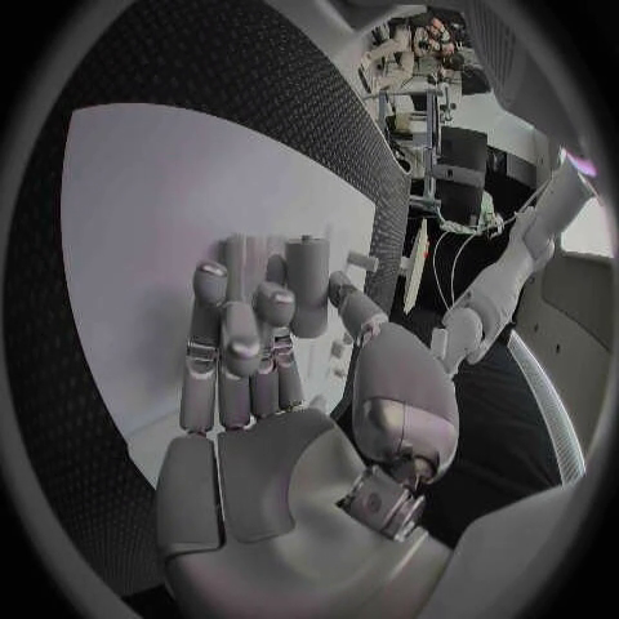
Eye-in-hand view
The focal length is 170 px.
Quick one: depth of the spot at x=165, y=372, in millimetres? ~96 millimetres
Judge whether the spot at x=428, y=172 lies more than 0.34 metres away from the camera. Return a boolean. true
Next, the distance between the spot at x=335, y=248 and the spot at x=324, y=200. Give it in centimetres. ~5.5 centimetres
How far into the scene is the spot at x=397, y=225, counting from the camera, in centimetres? ~47.0 centimetres
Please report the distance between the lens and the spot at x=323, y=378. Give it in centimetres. ~29.8 centimetres
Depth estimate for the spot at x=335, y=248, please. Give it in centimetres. ~22.0 centimetres
